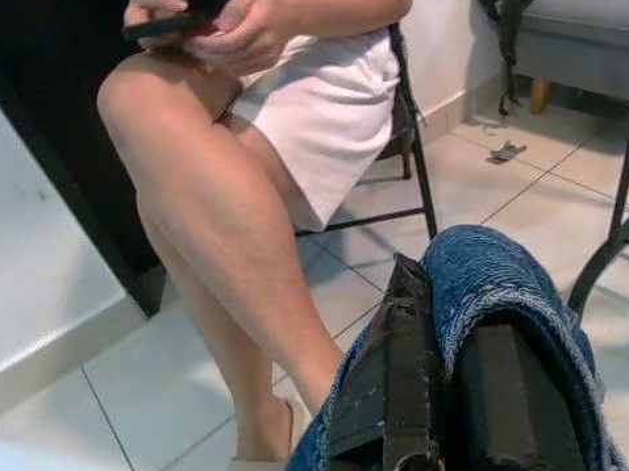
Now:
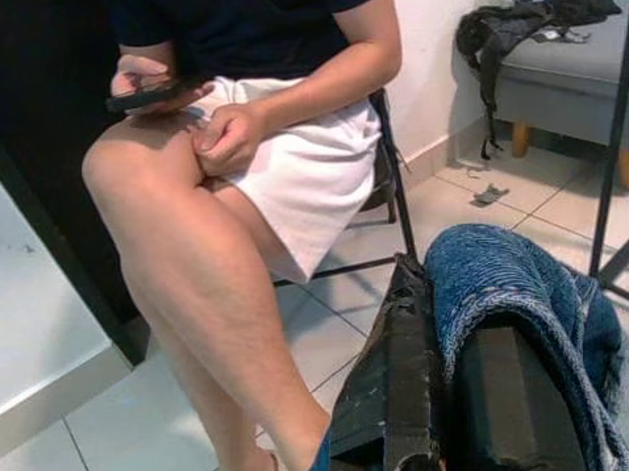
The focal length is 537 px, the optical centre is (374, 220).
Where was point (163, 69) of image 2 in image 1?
[176, 3]
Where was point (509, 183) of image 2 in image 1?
[527, 140]
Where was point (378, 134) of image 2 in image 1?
[396, 80]
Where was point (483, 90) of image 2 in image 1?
[503, 42]
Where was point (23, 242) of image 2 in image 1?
[36, 189]
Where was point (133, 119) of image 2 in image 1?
[148, 51]
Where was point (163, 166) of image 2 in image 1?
[180, 100]
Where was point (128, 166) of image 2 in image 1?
[144, 100]
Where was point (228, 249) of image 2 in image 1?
[247, 186]
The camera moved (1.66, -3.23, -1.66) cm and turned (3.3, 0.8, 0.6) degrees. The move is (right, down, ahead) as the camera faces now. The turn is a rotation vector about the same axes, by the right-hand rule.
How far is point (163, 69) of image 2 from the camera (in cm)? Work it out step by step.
In image 1: (176, 3)
Lens distortion: small
Corrected for the turn = (176, 3) rotated by (-3.3, -0.8, -0.6) degrees = (170, 39)
Disparity in y = 39 - 69 = -30 px
Pixels from centre = 39 - 220 = -181 px
Depth = (focal length · move down - pixels from centre · move ahead) / disparity = (537 · (-3.23) - (-181) · (-1.66)) / (-30) = (-1734.51 - 300.46) / (-30) = -2034.97 / (-30) = 67.8 cm
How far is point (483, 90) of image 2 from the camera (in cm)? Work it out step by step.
In image 1: (503, 42)
Lens distortion: small
Corrected for the turn = (503, 42) rotated by (-3.3, -0.8, -0.6) degrees = (491, 75)
Disparity in y = 75 - 90 = -15 px
Pixels from centre = 75 - 220 = -145 px
Depth = (focal length · move down - pixels from centre · move ahead) / disparity = (537 · (-3.23) - (-145) · (-1.66)) / (-15) = (-1734.51 - 240.7) / (-15) = -1975.21 / (-15) = 131.7 cm
